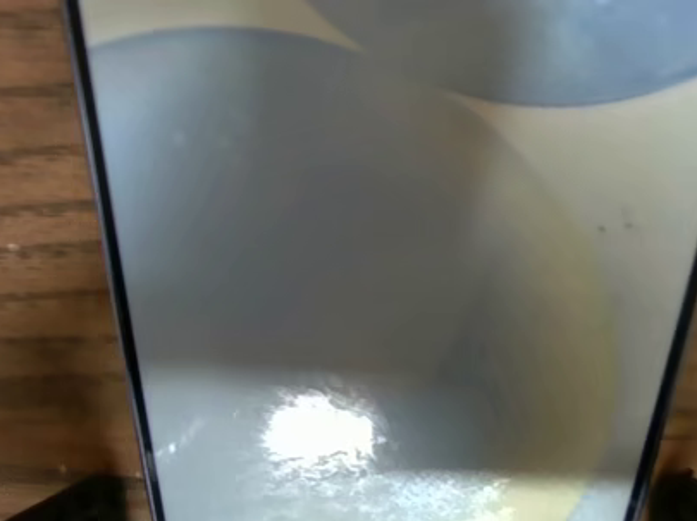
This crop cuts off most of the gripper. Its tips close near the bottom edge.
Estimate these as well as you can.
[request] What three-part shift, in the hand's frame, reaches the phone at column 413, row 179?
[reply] Right 0.6 cm, up 5.6 cm, forward 0.1 cm.
